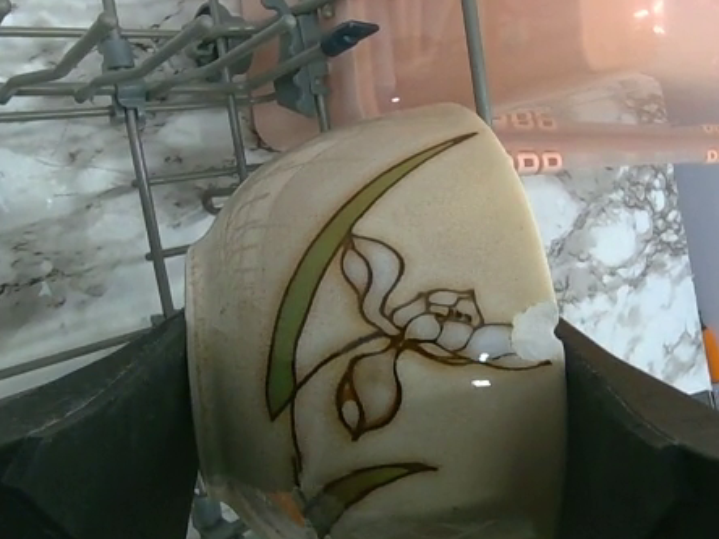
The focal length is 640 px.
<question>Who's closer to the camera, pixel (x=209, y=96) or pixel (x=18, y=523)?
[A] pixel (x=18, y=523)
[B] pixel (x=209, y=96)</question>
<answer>A</answer>
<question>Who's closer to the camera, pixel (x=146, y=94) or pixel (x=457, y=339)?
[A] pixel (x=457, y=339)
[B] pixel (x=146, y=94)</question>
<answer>A</answer>
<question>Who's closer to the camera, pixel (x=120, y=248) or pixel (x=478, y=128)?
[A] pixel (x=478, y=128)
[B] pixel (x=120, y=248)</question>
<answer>A</answer>
